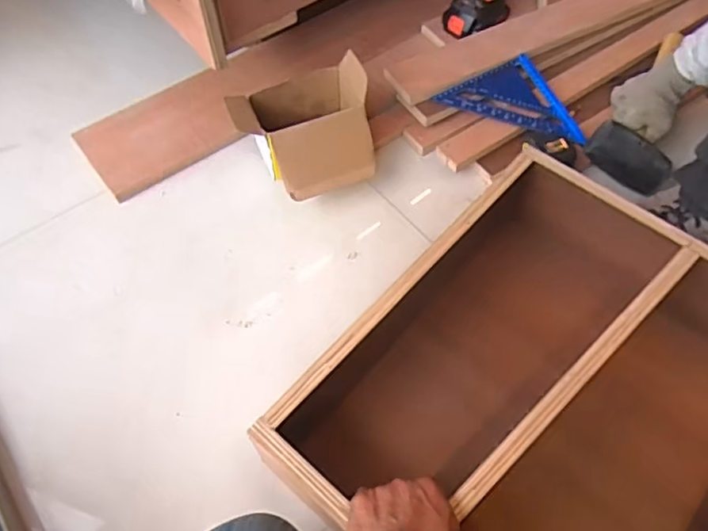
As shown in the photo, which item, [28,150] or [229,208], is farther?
[28,150]

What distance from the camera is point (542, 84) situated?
0.916 meters

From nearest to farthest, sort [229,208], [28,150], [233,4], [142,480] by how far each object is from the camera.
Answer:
[142,480]
[233,4]
[229,208]
[28,150]

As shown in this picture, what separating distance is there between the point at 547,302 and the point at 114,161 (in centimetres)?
65.9

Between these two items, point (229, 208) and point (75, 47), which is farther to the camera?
point (75, 47)

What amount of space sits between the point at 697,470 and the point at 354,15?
0.901 m

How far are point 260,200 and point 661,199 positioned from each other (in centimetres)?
57.2

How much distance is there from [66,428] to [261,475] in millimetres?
243

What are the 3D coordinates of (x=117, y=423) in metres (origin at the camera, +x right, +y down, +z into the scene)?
(-0.286, 0.192, 0.700)

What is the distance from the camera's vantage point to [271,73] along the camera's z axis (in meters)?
0.977

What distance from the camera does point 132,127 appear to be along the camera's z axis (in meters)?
0.912

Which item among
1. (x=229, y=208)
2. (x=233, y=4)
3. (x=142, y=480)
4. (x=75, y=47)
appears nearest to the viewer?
(x=142, y=480)

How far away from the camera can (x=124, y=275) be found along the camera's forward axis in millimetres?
811

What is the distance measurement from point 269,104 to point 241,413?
0.439 m

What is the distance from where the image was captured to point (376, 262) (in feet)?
2.696

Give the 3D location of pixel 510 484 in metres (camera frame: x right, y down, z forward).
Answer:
(0.176, 0.247, 0.652)

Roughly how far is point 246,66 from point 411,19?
320mm

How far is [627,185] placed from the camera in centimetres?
87.9

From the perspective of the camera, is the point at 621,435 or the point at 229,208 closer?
the point at 621,435

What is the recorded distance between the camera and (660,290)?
0.630 metres

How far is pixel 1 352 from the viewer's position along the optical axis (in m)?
0.742

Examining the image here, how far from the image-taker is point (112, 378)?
2.392 feet

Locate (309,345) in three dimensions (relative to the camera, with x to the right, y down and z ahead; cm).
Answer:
(-5.9, 10.5, 76.4)
